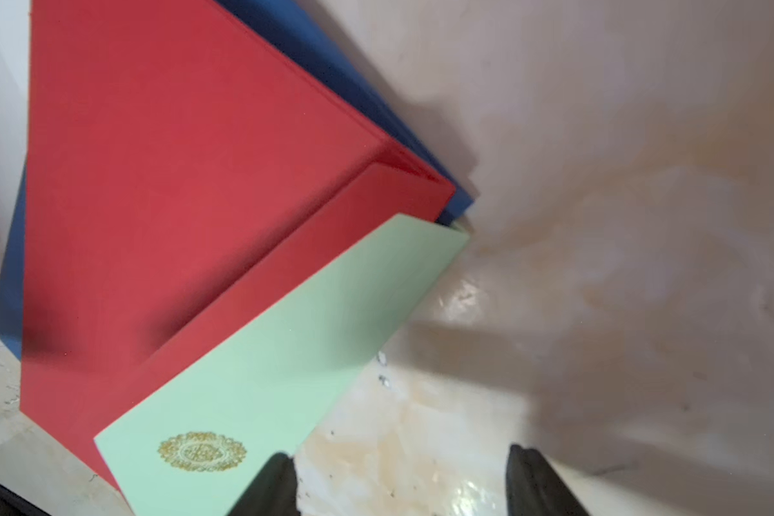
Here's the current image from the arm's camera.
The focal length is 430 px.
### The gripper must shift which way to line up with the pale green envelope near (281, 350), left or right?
Left.

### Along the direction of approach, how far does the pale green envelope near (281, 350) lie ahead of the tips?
2.8 centimetres.

